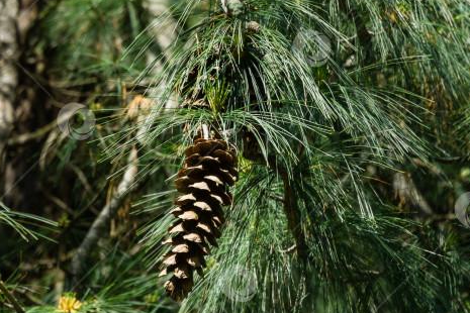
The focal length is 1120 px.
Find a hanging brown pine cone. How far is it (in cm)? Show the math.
Location: (198, 211)
Opposite edges: (174, 298), (218, 138)
Size in pixels = sqrt((218 - 174)**2 + (298 - 138)**2) = 166 px
True size ~ 14.5 cm
Depth = focal length * true size / size in pixels = 1120 * 14.5 / 166 = 97.8 cm
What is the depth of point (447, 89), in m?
1.33
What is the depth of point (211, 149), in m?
0.99
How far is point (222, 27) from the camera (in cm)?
106.4
